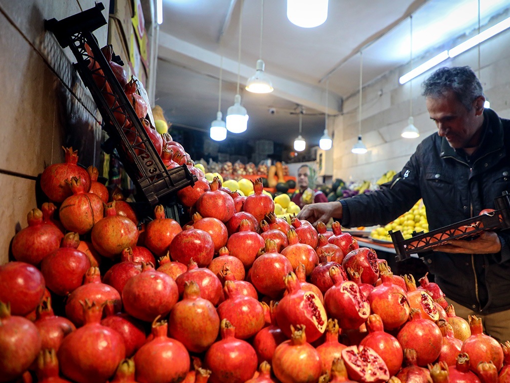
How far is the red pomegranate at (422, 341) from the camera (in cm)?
87.4
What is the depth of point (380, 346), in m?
0.840
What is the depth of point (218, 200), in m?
1.256
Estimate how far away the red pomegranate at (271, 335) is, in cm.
84.1
